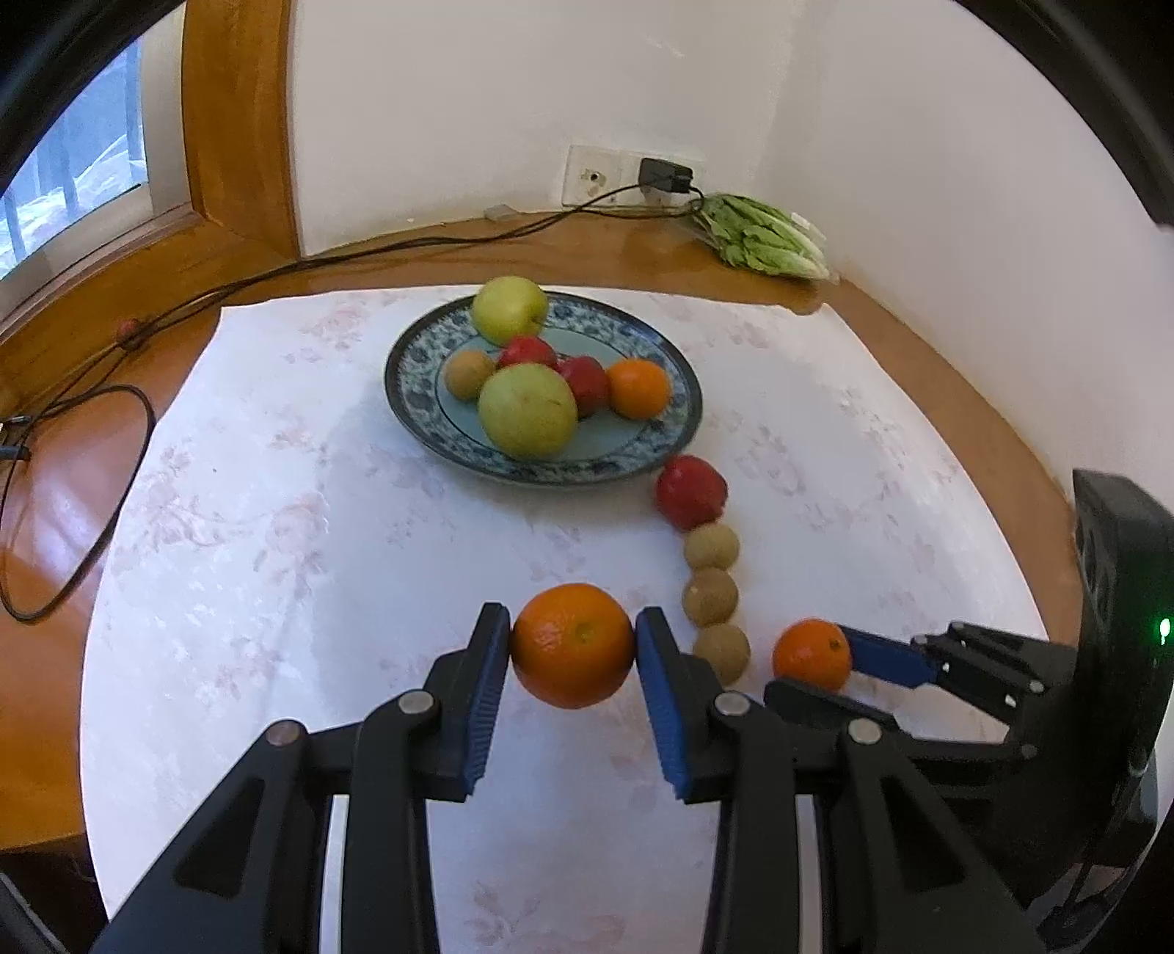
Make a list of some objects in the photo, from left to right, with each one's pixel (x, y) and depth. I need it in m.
1. small brown round fruit: [465, 372]; 0.218 m
2. green pear: [505, 308]; 0.239 m
3. red fruit: [522, 349]; 0.224 m
4. green pear: [527, 411]; 0.181 m
5. red fruit: [588, 380]; 0.220 m
6. white wall socket: [591, 172]; 0.473 m
7. blue patterned plate: [605, 447]; 0.226 m
8. black power adapter: [665, 176]; 0.469 m
9. red fruit: [690, 493]; 0.191 m
10. small brown round fruit: [710, 596]; 0.166 m
11. small brown round fruit: [711, 544]; 0.181 m
12. small brown round fruit: [726, 646]; 0.153 m
13. green leafy vegetable: [762, 238]; 0.458 m

